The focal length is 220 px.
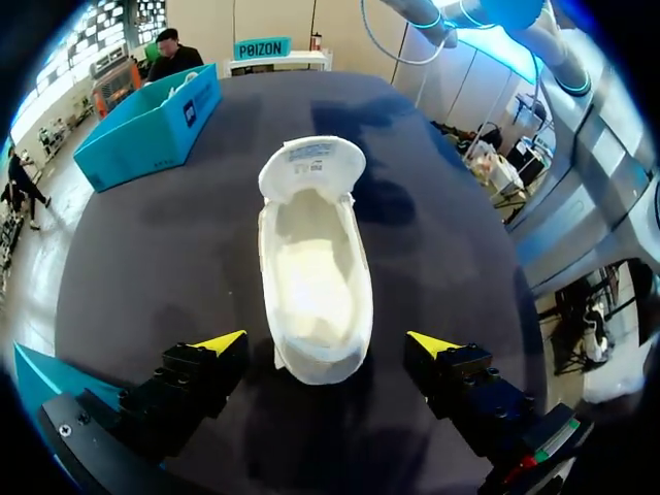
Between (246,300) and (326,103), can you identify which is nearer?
(246,300)

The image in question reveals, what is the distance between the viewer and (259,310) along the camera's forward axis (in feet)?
0.770

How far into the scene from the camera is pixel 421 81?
1.509 meters

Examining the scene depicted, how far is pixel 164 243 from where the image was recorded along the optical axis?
258 millimetres

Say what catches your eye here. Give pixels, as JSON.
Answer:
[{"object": "sneaker", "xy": [315, 279]}]

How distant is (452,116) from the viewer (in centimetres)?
186.2

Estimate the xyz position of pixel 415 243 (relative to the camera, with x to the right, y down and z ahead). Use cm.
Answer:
(12.6, -1.3, 30.0)

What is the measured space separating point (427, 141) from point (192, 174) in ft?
1.757

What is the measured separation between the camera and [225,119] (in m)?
0.435

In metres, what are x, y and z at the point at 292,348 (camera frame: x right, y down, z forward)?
(-0.023, 0.060, 0.128)

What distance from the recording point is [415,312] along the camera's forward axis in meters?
0.251

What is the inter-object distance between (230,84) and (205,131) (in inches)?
16.36

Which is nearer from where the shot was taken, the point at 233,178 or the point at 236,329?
the point at 236,329

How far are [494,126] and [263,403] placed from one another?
301.1 cm

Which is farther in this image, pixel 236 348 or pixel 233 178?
pixel 233 178

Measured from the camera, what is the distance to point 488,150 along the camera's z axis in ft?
5.347

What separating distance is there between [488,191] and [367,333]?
225.6 centimetres

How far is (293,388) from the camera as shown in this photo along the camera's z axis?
19.8cm
